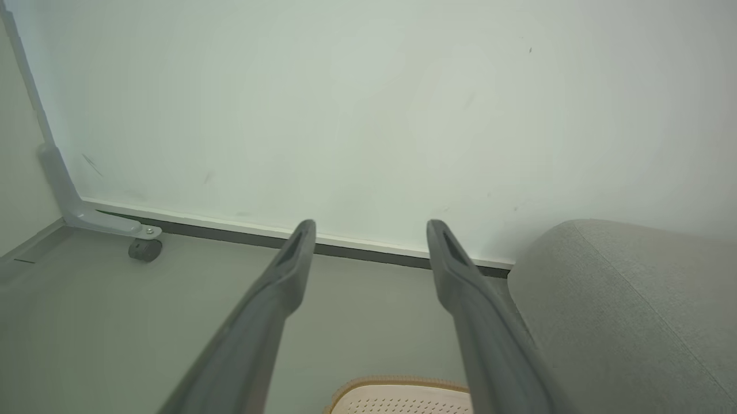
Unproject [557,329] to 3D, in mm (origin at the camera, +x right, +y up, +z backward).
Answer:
(352, -209, -514)

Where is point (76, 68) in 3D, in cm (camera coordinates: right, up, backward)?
(-54.8, 28.0, -48.0)

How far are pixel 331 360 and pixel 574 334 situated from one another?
0.450 metres

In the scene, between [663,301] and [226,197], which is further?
[226,197]

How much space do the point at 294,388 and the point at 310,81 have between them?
570 mm

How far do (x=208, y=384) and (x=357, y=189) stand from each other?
0.610 meters

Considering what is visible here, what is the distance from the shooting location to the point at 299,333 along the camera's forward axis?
57.9cm

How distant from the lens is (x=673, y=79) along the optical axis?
0.541 meters

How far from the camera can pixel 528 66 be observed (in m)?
0.525

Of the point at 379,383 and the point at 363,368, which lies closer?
the point at 379,383

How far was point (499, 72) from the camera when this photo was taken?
528 mm

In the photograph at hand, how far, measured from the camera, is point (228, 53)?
48.9 cm

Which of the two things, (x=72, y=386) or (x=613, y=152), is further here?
(x=613, y=152)

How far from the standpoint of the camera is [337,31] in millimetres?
480

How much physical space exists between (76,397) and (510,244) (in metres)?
0.953

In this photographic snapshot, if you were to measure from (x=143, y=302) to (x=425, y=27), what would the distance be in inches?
29.57

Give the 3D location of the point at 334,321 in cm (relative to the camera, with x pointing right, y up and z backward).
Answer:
(-7.9, -23.1, -62.1)

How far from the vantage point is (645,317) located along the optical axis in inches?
15.67

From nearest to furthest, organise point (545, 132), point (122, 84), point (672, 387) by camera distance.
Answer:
1. point (672, 387)
2. point (122, 84)
3. point (545, 132)

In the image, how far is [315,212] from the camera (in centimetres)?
68.5

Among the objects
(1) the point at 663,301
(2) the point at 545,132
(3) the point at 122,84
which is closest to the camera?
(1) the point at 663,301

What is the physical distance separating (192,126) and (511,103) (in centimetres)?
65.2

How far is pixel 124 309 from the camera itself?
0.521 meters
